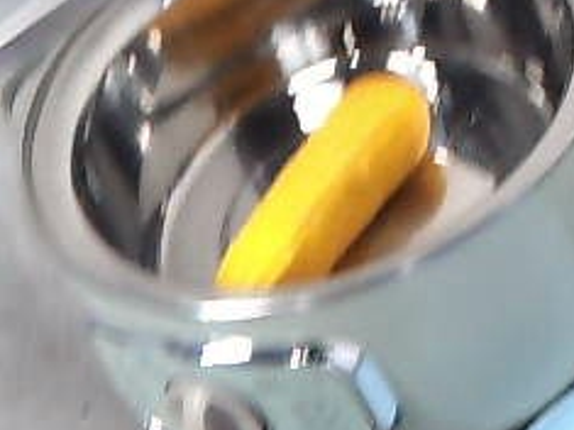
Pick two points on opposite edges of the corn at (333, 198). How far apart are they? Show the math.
Real size ≈ 4.1 cm
Endpoints: (289, 162), (367, 225)
Size in the image = sqrt((367 - 289)^2 + (225 - 162)^2) = 100 px
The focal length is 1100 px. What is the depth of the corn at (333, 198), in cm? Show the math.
Distance = focal length * real size / size in the image = 1100 * 4.1 / 100 = 45.1 cm
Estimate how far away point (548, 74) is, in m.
0.449
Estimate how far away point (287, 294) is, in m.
0.363
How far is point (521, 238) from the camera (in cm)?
36.6
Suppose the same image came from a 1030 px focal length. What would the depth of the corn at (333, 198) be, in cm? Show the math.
Distance = focal length * real size / size in the image = 1030 * 4.1 / 100 = 42.2 cm
